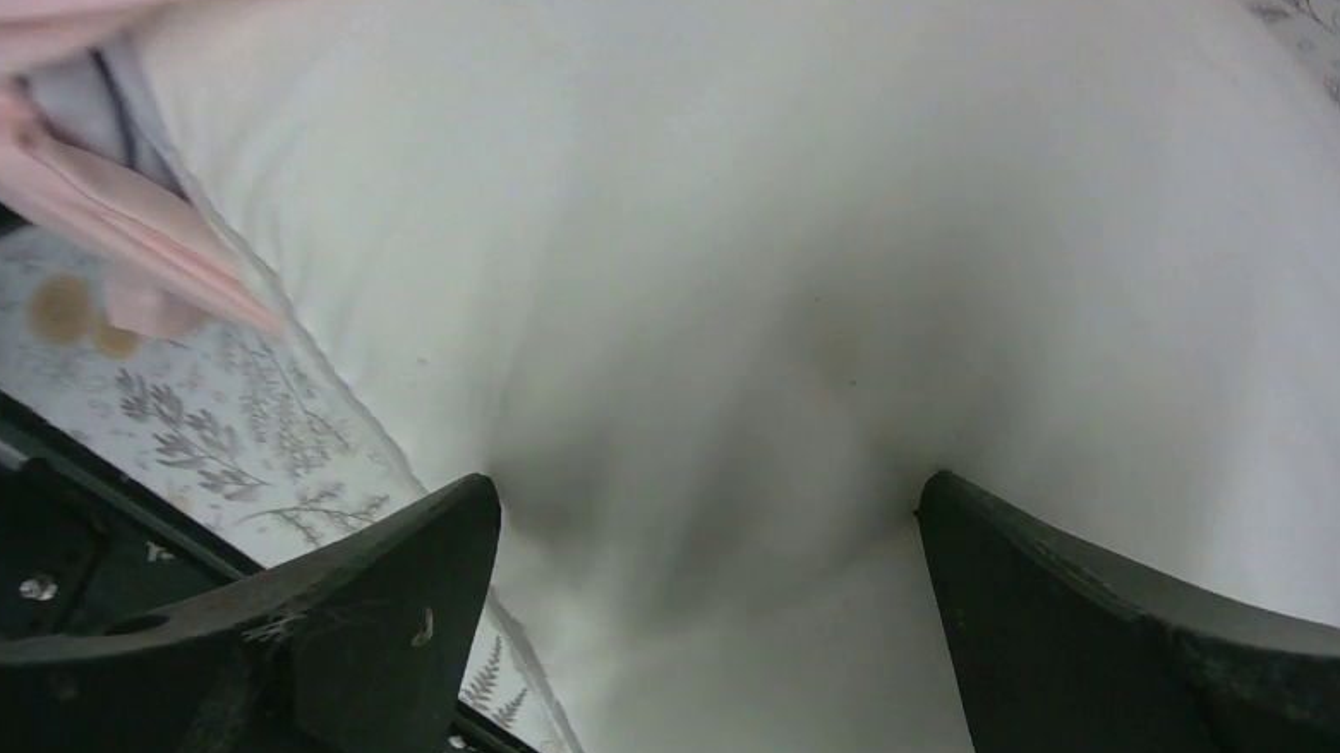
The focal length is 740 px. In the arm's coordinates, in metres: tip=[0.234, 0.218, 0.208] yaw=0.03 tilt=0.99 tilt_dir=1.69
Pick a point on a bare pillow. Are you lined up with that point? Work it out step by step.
Bare pillow: at (750, 235)
Spot straight below the gripper: (711, 488)
Gap right in the picture: about 0.009 m
Gap up in the picture: about 0.053 m
Picture right, in the arm's axes = (cos(yaw), sin(yaw)) = (cos(0.03), sin(0.03)) = (1.000, 0.030)
Picture up, in the arm's axes = (-sin(yaw), cos(yaw)) = (-0.030, 1.000)
Move = gap right * picture right + gap up * picture up = 0.009 * (1.000, 0.030) + 0.053 * (-0.030, 1.000) = (0.007, 0.053) m
New position = tip + move = (0.234, 0.218) + (0.007, 0.053) = (0.241, 0.271) m
Length of the move = sqrt(0.007^2 + 0.053^2) = 0.053 m
Lined up (within 0.02 m)? 0.053 >= 0.02, so no
